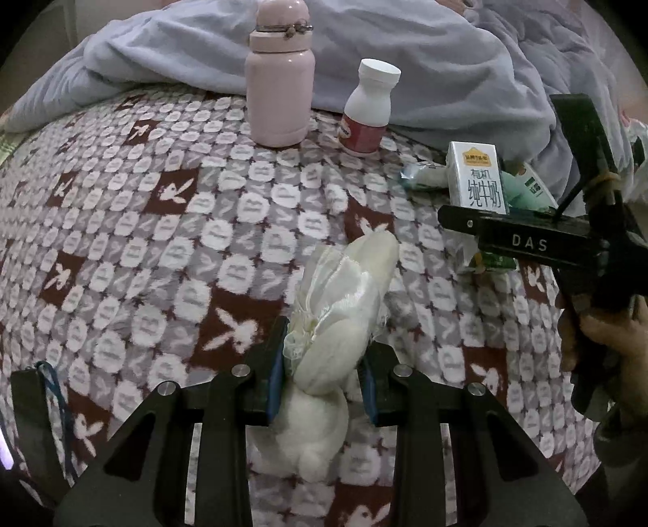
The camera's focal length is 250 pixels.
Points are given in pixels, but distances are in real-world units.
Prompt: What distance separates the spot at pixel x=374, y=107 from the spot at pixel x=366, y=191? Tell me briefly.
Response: Around 8.6 cm, point to point.

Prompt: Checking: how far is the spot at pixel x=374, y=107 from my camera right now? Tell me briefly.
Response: The spot at pixel x=374, y=107 sits about 20.3 cm away.

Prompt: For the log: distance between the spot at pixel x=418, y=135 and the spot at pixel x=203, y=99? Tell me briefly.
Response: ~31.4 cm

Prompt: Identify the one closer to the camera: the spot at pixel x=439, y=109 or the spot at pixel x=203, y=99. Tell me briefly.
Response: Pretty sure it's the spot at pixel x=439, y=109.

